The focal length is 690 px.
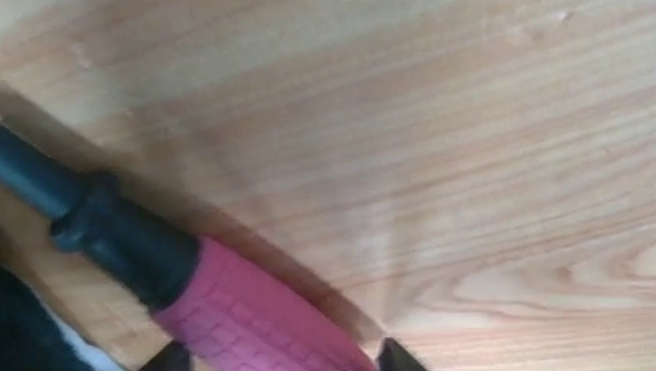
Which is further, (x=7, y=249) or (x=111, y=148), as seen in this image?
(x=7, y=249)

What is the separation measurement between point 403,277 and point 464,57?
2.22 inches

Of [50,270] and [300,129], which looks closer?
[300,129]

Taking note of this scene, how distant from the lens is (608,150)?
0.353 feet

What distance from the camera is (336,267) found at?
14.1cm

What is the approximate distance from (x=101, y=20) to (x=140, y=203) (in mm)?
42

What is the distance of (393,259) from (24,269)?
3.32 inches

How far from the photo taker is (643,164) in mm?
109

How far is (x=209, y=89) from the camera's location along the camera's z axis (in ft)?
0.351

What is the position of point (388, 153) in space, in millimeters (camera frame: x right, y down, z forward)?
(10, -5, 113)

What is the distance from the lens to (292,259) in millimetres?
140

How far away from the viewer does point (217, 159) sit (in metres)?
0.119

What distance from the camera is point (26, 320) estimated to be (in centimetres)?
14.8

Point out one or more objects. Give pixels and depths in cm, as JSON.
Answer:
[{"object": "screwdriver", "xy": [257, 333], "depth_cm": 12.9}]

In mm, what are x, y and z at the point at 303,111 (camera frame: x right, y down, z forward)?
(-4, -11, 109)

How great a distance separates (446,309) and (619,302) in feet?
0.111

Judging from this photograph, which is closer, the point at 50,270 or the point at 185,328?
the point at 185,328

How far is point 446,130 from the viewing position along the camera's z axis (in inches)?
4.26
